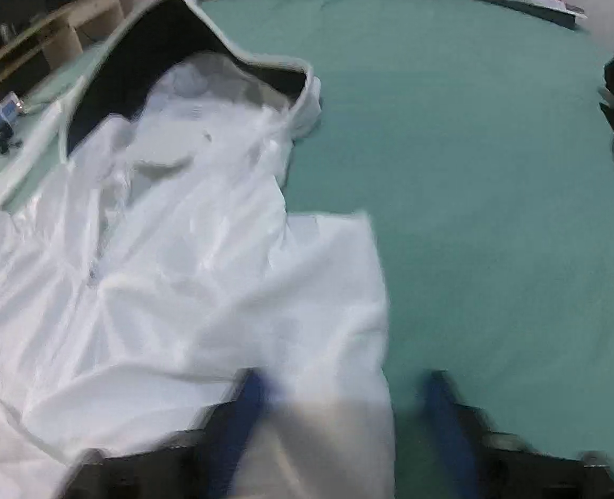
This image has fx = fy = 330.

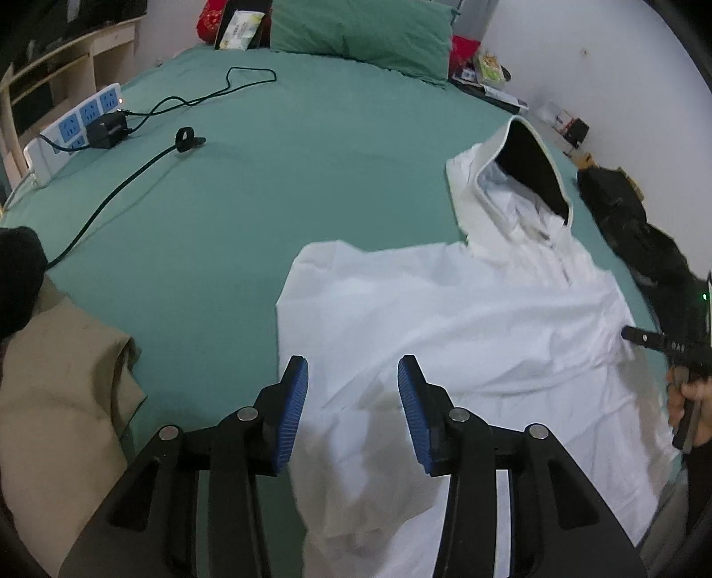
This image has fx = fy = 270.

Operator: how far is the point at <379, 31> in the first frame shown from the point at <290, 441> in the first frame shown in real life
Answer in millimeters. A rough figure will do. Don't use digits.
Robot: two hundred seventy-four millimetres
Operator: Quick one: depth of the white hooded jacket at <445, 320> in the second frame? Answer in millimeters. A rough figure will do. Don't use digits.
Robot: one hundred seventy-one millimetres
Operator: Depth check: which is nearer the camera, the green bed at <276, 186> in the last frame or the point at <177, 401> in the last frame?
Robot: the point at <177, 401> in the last frame
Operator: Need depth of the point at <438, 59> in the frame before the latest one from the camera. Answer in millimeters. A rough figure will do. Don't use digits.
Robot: one hundred sixty-six millimetres
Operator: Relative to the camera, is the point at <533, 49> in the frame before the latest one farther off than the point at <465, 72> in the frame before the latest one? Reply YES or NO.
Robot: YES
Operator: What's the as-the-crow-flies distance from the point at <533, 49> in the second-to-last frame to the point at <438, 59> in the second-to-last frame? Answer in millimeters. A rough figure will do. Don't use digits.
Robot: one hundred forty-eight millimetres
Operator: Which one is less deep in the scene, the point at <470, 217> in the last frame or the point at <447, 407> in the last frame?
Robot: the point at <447, 407> in the last frame
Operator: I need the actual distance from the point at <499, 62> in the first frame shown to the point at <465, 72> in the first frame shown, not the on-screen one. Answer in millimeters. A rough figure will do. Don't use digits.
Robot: forty-nine millimetres
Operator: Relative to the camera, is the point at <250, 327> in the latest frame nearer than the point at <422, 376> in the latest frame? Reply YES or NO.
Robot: NO
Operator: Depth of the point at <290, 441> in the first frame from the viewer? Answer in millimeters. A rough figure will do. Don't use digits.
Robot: one hundred three millimetres
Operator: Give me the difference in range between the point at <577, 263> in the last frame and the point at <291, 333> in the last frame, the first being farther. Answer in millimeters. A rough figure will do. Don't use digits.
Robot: one hundred eighteen millimetres
